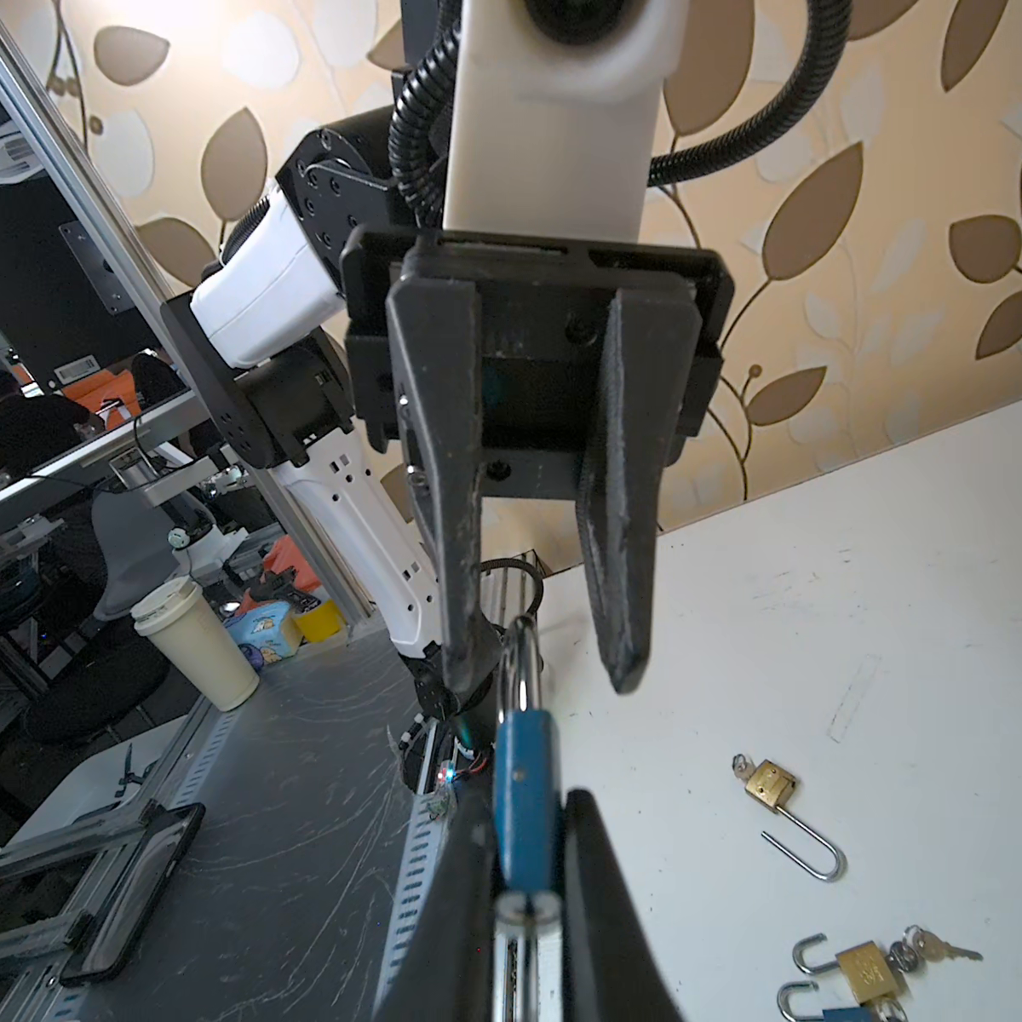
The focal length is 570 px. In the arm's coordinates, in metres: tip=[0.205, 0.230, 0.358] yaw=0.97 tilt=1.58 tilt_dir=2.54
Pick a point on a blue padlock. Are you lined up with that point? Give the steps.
Blue padlock: pixel (523, 760)
Spot straight below the gripper: (524, 823)
Offset right in the image: about 0.004 m
Offset up in the image: about 0.001 m
Image right, in the arm's axes = (cos(yaw), sin(yaw)) = (cos(0.97), sin(0.97)) = (0.565, 0.825)
Image up, in the arm's axes = (-sin(yaw), cos(yaw)) = (-0.825, 0.565)
Move = offset right * image right + offset up * image up = 0.004 * (0.565, 0.825) + 0.001 * (-0.825, 0.565) = (0.001, 0.004) m
New position = tip + move = (0.205, 0.230) + (0.001, 0.004) = (0.206, 0.234) m
Length of the move = sqrt(0.001^2 + 0.004^2) = 0.004 m
Lined up (within 0.02 m)? 0.004 < 0.02, so yes
